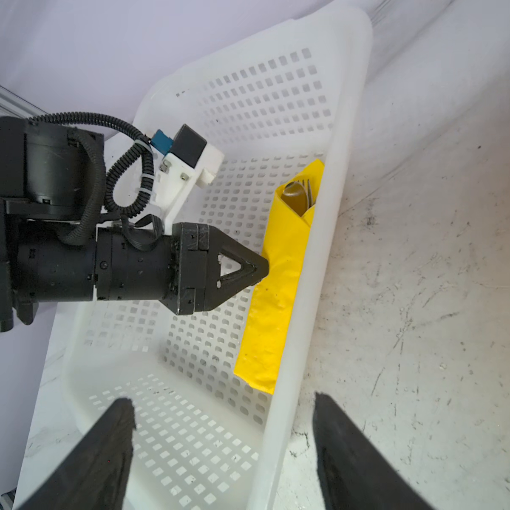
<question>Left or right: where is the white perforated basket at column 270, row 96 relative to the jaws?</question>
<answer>Right</answer>
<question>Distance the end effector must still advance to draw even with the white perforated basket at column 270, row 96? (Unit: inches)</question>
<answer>9.6 in</answer>
